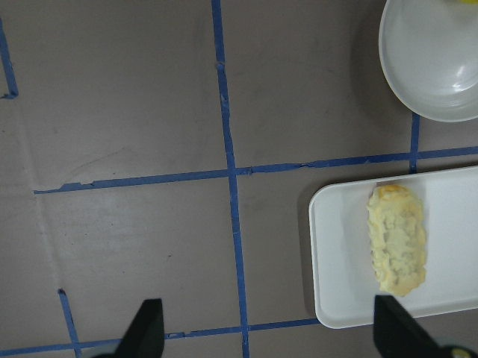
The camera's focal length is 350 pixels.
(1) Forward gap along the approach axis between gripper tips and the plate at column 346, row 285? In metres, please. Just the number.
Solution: 0.325
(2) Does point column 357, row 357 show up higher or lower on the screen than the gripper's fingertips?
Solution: lower
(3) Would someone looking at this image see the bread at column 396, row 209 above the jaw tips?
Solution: yes
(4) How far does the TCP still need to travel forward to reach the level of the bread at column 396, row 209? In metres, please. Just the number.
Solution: 0.265
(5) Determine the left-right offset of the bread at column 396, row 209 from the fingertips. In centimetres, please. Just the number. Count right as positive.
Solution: 17.8
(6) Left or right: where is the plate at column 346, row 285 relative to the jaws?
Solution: right
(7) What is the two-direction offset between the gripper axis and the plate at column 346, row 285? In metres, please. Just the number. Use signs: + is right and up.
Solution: 0.138, -0.125
